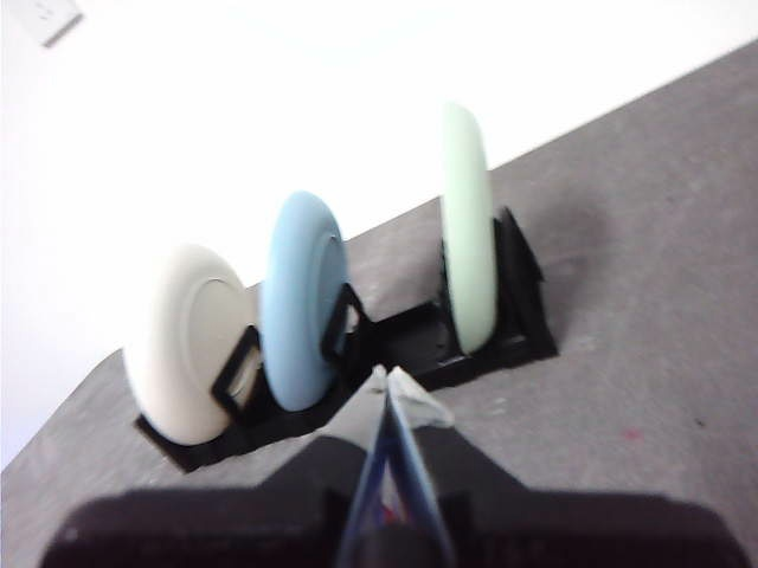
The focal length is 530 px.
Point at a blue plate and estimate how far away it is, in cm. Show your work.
Pixel: (306, 277)
Edge pixels: (288, 410), (315, 196)
Apparent span = sqrt((315 - 288)^2 + (410 - 196)^2) = 216 px
True span: about 18.3 cm
Distance = focal length * true span / apparent span = 530 * 18.3 / 216 = 44.9 cm
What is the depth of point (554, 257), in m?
0.517
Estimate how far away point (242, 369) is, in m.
0.549
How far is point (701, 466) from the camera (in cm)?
28.4
